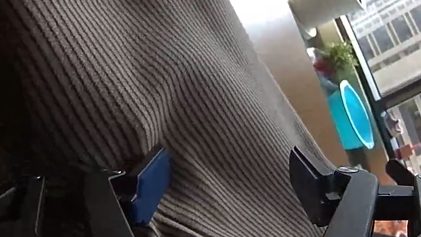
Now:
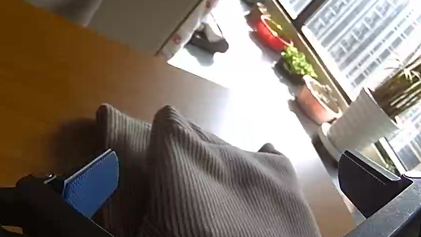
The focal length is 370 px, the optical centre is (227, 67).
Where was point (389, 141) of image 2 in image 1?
[350, 20]
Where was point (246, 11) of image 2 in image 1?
out of view
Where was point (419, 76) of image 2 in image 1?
out of view
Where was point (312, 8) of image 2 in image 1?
out of view
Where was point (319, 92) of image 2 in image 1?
out of view
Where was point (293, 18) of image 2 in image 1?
out of view
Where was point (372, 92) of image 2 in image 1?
out of view
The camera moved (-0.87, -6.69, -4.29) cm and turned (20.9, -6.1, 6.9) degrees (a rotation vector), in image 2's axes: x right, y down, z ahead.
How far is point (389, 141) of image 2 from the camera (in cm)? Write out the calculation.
Same point in image 1: (350, 20)
Lens distortion: too large to triangulate
Depth by eye ≈ 220.6 cm
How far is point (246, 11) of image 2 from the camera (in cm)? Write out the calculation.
Same point in image 1: out of view, so can't triangulate
Depth by eye ≈ 324.0 cm
